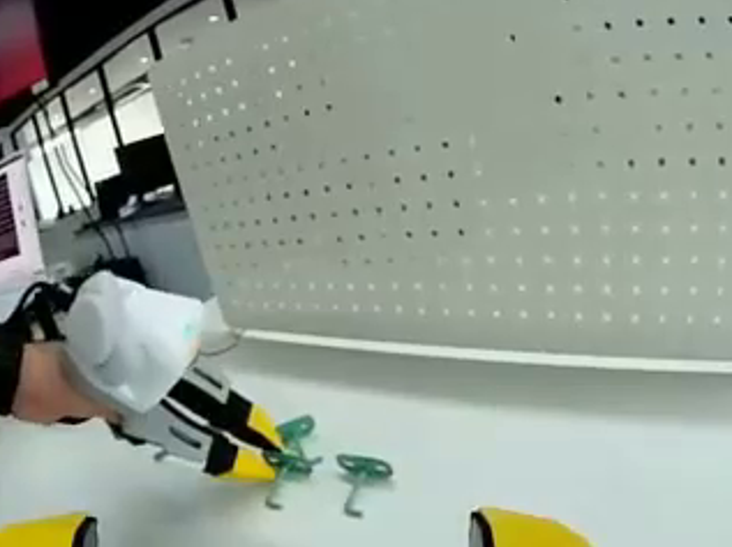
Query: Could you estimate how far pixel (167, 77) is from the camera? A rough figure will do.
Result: Approx. 513 mm
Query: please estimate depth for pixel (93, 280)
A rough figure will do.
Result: Approx. 231 mm
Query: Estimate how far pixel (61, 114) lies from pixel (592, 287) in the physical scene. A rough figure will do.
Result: Approx. 6158 mm
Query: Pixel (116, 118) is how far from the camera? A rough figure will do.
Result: Approx. 4649 mm
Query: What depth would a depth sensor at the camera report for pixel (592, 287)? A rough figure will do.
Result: Approx. 384 mm
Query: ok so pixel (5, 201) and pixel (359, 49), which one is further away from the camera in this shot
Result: Pixel (5, 201)
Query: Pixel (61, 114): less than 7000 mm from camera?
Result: Yes
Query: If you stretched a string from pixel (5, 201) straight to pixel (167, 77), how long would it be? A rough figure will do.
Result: Approx. 463 mm
